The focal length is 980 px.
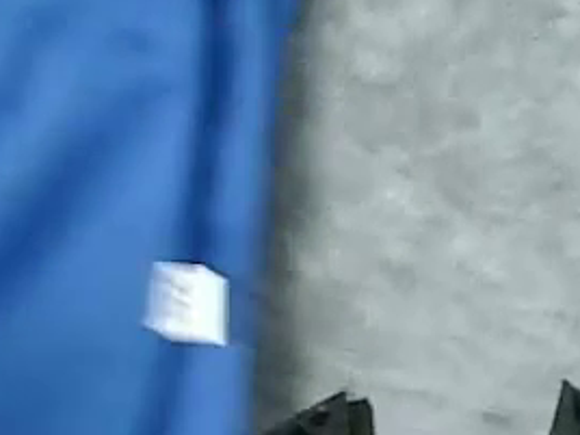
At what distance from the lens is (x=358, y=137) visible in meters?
0.223

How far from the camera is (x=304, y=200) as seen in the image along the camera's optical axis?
0.750 ft

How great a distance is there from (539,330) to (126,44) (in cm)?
11.0

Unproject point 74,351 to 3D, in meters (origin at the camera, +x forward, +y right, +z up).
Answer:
(0.217, -0.045, -0.029)

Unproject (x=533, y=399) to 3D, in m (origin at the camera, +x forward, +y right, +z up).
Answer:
(0.226, 0.057, -0.043)

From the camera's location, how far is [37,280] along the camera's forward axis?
0.712 ft

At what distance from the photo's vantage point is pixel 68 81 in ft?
0.714

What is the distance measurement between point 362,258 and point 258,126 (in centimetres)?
4.0

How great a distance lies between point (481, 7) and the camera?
0.210m

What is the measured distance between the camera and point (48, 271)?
21.7 centimetres

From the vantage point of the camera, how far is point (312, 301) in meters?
0.234

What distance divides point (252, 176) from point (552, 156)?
2.60 inches

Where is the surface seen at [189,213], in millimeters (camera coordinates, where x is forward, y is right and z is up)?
(212, -21, 1)

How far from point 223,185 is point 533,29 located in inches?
2.92

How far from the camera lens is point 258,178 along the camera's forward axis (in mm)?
214

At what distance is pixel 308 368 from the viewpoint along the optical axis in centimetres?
23.8

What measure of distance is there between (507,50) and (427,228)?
0.043 m

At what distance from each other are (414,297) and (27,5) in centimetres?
10.4
